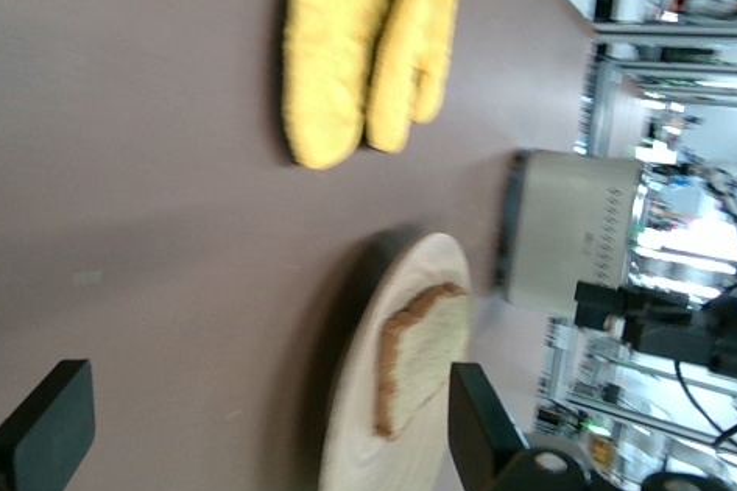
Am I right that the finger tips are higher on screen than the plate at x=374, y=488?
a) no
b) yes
b
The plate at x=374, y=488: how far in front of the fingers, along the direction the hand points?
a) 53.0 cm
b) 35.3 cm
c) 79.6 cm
b
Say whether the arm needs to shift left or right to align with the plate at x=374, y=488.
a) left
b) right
b
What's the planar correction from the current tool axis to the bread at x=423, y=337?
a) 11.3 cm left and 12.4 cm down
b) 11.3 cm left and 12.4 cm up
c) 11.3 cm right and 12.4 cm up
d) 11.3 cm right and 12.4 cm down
d
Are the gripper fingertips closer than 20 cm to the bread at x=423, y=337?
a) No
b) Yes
a
